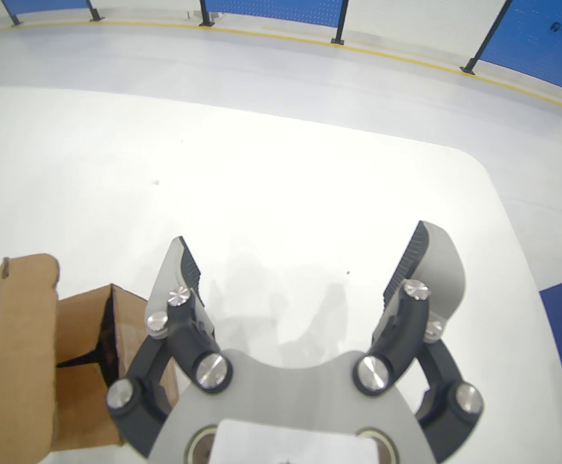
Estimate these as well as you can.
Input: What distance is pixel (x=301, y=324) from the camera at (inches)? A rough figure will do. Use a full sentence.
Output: In this image, the depth of pixel (x=301, y=324) is roughly 8 inches.
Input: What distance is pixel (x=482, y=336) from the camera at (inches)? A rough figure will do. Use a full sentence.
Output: In this image, the depth of pixel (x=482, y=336) is roughly 8 inches.
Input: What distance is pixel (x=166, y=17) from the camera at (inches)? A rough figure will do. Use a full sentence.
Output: In this image, the depth of pixel (x=166, y=17) is roughly 94 inches.
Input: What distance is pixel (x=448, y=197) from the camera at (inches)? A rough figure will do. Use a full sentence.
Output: In this image, the depth of pixel (x=448, y=197) is roughly 12 inches.
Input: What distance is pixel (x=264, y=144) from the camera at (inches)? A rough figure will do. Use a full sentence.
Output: In this image, the depth of pixel (x=264, y=144) is roughly 13 inches.
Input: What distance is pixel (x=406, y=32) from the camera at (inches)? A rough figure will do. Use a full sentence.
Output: In this image, the depth of pixel (x=406, y=32) is roughly 80 inches.
